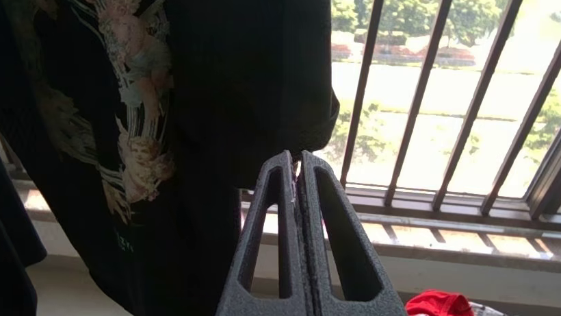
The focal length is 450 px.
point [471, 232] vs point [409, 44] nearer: Point [409, 44].
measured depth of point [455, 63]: 38 inches.
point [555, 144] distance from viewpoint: 43 inches.
